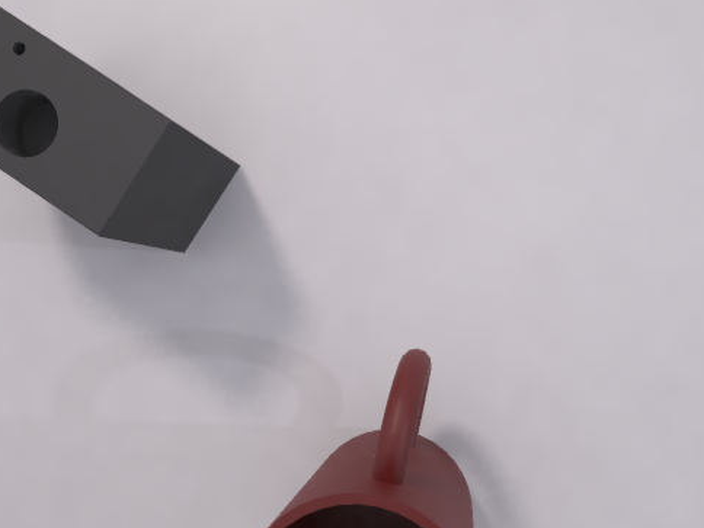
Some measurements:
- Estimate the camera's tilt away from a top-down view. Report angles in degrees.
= 8
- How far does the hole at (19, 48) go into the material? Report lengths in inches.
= 0.2
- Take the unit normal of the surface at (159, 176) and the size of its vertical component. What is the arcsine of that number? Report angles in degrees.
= 0
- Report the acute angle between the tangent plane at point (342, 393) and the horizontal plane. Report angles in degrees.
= 0
